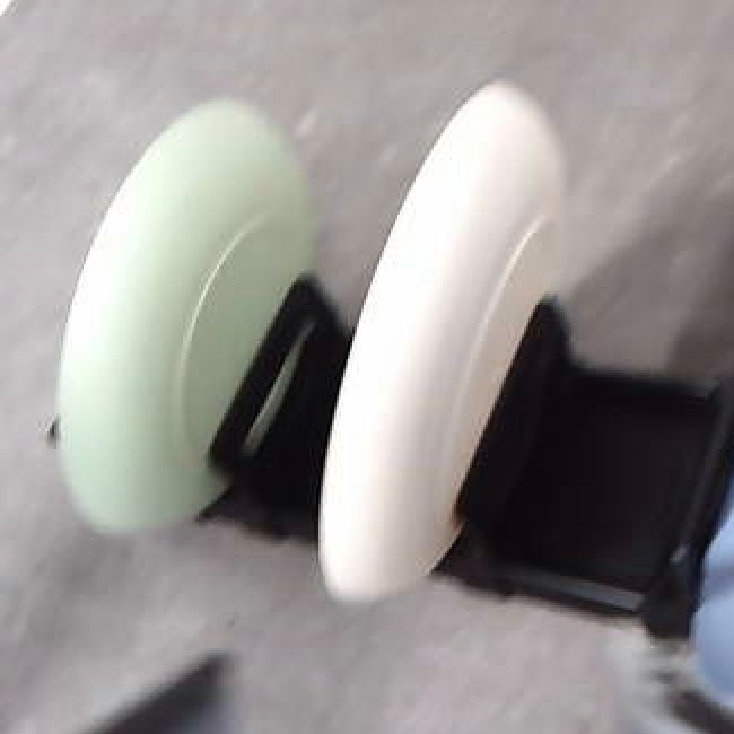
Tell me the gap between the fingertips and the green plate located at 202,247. 319 mm.
